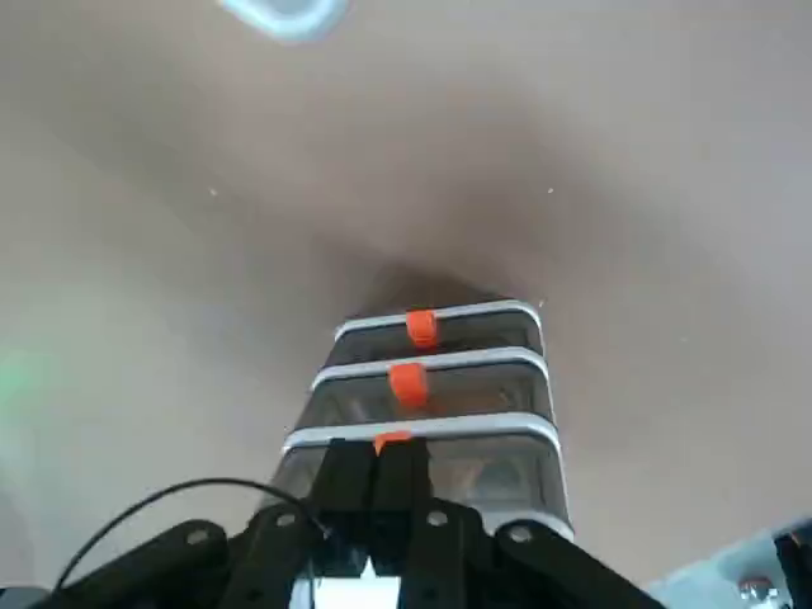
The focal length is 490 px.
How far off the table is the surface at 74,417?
About 0.0 inches
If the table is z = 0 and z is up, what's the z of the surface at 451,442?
About 4.4 inches
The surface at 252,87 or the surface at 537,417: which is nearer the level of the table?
The surface at 252,87
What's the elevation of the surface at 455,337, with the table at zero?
About 1.2 inches
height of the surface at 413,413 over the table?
About 3.6 inches
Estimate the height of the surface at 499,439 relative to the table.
About 4.3 inches
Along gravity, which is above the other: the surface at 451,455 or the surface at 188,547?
The surface at 188,547
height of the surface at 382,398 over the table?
About 3.1 inches
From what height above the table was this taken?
About 10.3 inches
